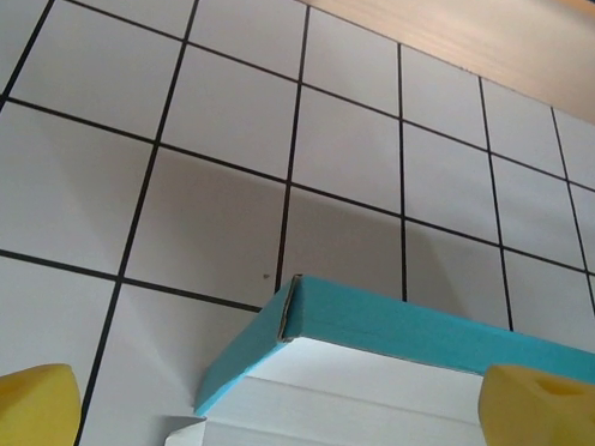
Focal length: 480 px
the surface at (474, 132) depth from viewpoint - 467 mm
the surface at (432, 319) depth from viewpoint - 198 mm
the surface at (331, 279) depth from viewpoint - 337 mm
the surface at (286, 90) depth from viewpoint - 390 mm
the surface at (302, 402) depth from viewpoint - 294 mm
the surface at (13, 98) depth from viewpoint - 294 mm
